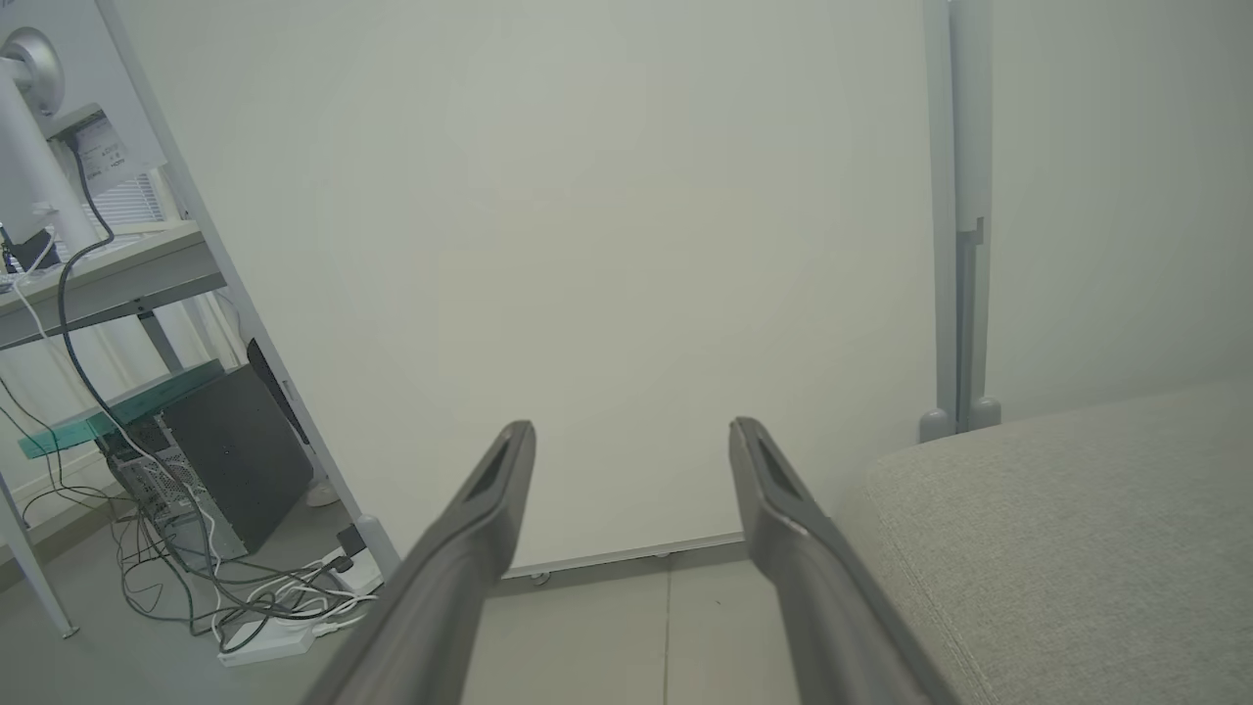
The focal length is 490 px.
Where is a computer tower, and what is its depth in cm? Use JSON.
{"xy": [219, 434], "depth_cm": 130.5}
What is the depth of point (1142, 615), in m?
0.24
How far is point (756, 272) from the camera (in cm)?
65.5
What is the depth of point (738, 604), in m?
0.75
